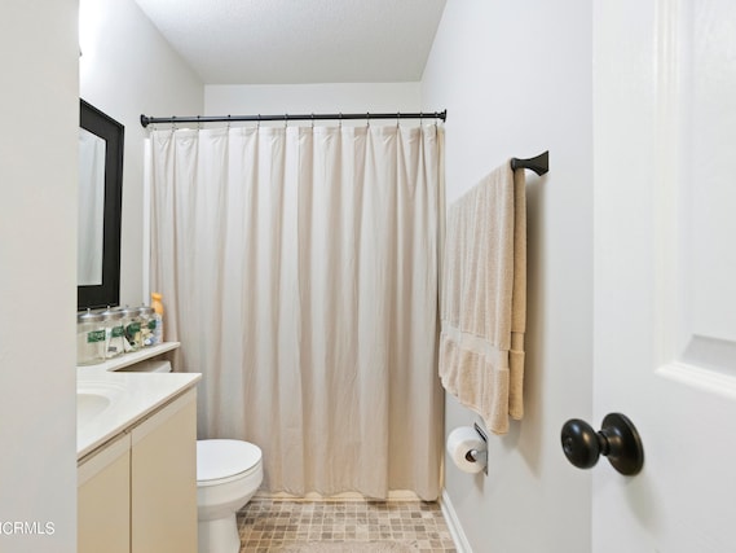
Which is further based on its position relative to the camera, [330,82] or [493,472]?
[330,82]

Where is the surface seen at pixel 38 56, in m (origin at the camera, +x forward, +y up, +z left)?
(0.44, 0.27, 0.41)

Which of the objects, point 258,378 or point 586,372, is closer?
point 586,372

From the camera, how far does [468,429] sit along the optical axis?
1392 millimetres

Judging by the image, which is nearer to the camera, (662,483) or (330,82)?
(662,483)

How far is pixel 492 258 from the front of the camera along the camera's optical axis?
1.03 m

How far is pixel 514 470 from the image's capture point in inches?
42.9

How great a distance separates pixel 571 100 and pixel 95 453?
1.23 metres

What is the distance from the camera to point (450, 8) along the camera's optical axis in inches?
67.4

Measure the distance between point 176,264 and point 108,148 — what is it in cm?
61

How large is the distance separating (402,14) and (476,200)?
4.27 feet

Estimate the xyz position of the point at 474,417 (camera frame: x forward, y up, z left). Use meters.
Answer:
(1.42, -0.54, -0.40)

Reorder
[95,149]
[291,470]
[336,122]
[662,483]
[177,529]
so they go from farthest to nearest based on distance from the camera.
[336,122], [291,470], [95,149], [177,529], [662,483]

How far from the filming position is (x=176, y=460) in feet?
3.60

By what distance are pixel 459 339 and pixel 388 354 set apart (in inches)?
27.1

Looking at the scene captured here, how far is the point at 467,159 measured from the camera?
1.52m

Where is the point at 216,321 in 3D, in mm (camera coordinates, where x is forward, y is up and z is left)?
(1908, -238, 799)

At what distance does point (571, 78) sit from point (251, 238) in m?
1.55

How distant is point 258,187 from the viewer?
1934 millimetres

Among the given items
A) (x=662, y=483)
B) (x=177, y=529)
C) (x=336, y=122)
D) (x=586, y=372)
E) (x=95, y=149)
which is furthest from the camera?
(x=336, y=122)

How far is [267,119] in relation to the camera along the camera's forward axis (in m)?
1.91

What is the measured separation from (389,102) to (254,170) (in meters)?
1.11

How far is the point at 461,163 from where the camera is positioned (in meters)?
1.62
